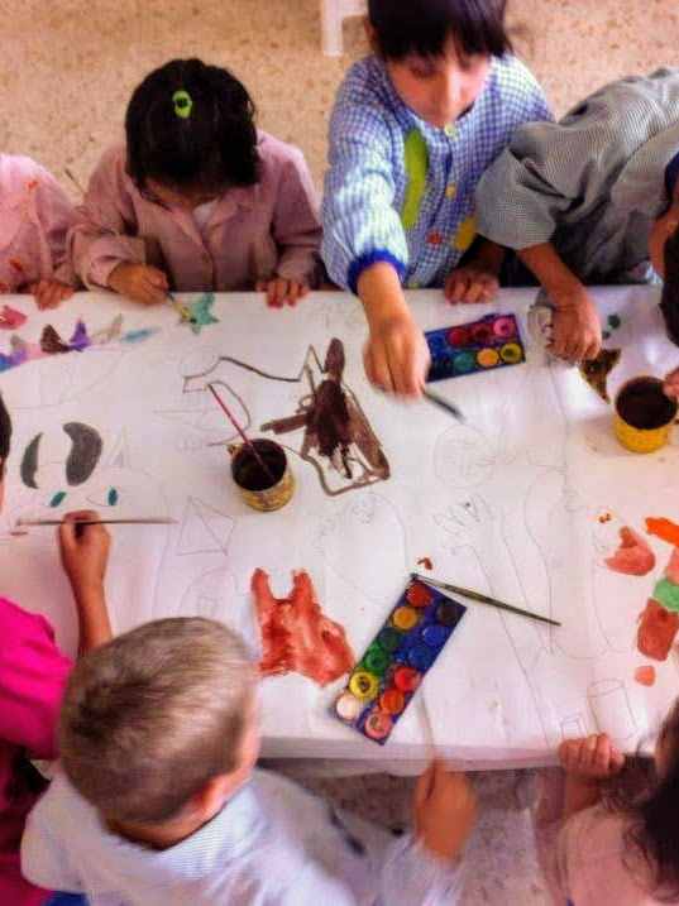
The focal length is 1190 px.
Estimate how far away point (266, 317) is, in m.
1.628
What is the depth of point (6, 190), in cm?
179.0
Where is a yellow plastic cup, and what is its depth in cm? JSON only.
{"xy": [644, 415], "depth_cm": 146.6}
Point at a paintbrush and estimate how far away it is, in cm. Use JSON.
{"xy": [100, 522], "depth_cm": 146.5}
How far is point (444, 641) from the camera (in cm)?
137.0
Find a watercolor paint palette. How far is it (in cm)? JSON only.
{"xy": [397, 661], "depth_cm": 136.0}
